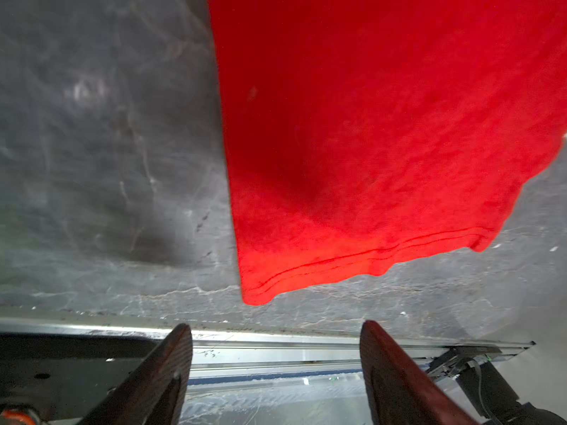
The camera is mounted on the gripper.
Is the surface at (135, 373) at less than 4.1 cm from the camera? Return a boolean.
False
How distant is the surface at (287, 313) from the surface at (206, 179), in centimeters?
About 11.2 cm.
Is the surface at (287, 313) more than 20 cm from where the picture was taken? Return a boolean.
False
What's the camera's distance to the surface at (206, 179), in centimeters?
8.7 cm, roughly.
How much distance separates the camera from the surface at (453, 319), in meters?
I'd estimate 0.281 m.
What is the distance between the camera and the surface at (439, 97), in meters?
About 0.095 m from the camera.
